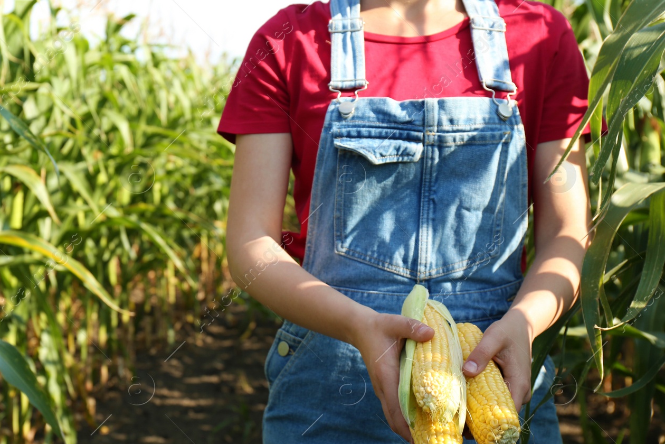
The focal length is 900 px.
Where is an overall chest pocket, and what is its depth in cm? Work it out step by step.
Pixel: (422, 197)
Edges: (335, 199), (525, 197)
Size in pixels = sqrt((525 - 335)**2 + (199 - 197)**2) = 190 px
Actual size ~ 21.1 cm
Depth = focal length * actual size / size in pixels = 900 * 21.1 / 190 = 99.9 cm
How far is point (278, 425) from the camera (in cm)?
105.9
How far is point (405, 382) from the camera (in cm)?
84.7
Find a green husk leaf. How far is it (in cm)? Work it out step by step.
Pixel: (408, 352)
Edges: (410, 426), (417, 284)
Size in pixels = sqrt((417 - 410)**2 + (426 - 284)**2) = 142 px
Actual size ~ 13.4 cm
Depth = focal length * actual size / size in pixels = 900 * 13.4 / 142 = 84.9 cm
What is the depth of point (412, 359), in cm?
85.1
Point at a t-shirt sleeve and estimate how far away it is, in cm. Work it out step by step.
Pixel: (259, 86)
Edges: (233, 142), (280, 14)
Size in pixels = sqrt((280 - 233)**2 + (142 - 14)**2) = 136 px
Actual size ~ 15.3 cm
Depth = focal length * actual size / size in pixels = 900 * 15.3 / 136 = 101.2 cm
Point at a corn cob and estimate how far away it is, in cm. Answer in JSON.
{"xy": [447, 365], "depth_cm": 84.7}
